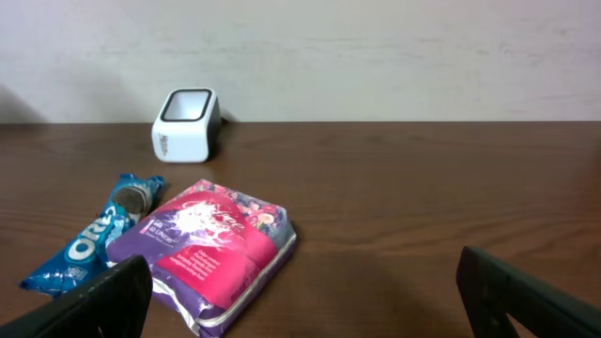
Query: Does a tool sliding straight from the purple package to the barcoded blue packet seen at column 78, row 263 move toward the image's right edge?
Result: no
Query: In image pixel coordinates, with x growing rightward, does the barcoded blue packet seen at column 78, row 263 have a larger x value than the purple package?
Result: no
